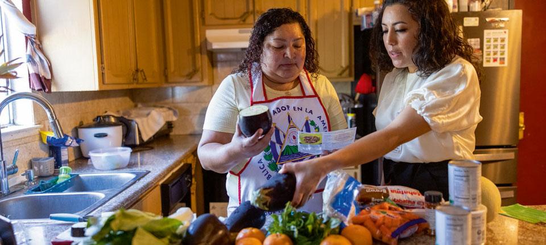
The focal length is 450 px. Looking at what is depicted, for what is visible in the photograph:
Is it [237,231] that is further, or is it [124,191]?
[124,191]

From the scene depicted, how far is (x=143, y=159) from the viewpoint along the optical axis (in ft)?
8.96

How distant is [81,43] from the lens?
234 cm

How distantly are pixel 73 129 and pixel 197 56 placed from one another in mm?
1175

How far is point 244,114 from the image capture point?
1.20 meters

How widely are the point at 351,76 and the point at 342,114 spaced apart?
1915 mm

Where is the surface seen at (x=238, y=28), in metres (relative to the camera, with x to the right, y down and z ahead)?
(-0.27, -0.72, 3.47)

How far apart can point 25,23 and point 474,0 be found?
8.53 ft

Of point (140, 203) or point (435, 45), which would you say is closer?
point (435, 45)

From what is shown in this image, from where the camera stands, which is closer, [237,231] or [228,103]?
[237,231]

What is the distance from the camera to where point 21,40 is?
2.25 meters

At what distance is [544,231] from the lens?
121 cm

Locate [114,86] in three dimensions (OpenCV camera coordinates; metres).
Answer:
(-0.92, -0.21, 2.61)

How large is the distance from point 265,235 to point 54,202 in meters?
1.20

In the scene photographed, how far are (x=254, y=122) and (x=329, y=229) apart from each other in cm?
34

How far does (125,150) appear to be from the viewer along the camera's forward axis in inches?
102

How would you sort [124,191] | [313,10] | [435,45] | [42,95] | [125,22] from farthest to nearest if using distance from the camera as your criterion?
[313,10] > [125,22] > [42,95] > [124,191] > [435,45]

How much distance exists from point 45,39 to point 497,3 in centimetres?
303

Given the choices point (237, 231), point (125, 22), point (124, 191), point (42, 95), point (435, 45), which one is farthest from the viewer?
point (125, 22)

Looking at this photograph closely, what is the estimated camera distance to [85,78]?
7.75ft

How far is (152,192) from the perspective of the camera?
2.19 m

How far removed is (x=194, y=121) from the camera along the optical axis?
3891 millimetres

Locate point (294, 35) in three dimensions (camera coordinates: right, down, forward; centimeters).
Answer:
(8, -30, 157)
